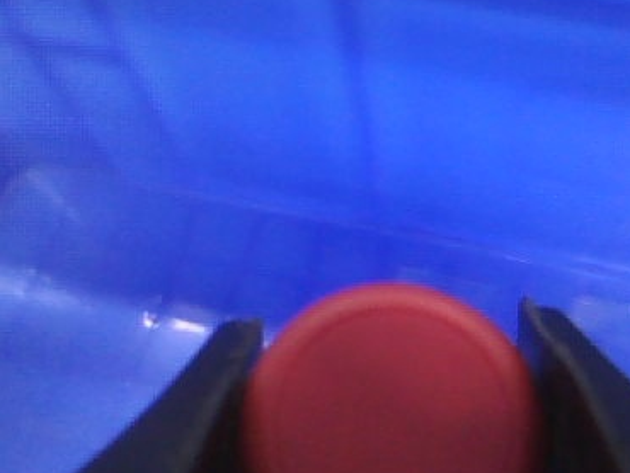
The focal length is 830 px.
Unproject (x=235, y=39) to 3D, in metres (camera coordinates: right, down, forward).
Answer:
(-0.019, -0.047, 0.199)

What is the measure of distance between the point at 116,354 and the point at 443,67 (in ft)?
0.485

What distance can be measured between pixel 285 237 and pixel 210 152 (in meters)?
0.041

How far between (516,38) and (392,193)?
0.275 feet

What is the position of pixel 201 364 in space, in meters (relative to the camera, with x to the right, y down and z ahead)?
(-0.013, 0.015, 0.102)

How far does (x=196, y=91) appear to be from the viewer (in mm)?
225

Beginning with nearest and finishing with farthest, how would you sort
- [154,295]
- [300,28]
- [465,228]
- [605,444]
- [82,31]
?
1. [605,444]
2. [300,28]
3. [82,31]
4. [465,228]
5. [154,295]

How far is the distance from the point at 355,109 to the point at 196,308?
99 millimetres

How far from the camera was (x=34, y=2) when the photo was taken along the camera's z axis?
0.690 ft

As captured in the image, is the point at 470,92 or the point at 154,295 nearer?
the point at 470,92

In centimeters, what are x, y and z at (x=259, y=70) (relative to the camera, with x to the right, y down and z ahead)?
(-1.4, -4.1, 20.7)

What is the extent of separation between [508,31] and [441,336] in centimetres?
8.5

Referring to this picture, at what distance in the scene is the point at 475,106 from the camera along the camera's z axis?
0.634ft

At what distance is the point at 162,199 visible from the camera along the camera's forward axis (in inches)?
11.52

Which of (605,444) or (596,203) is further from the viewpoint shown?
(596,203)

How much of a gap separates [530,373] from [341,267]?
6.65 inches

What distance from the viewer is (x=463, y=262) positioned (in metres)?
0.264

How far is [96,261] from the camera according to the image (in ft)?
0.947

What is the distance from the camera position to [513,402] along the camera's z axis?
103mm

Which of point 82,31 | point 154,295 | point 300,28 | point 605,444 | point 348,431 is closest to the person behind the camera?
point 605,444

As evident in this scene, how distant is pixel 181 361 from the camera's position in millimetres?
271

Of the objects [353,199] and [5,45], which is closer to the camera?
[5,45]

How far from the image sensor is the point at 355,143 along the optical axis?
226 millimetres
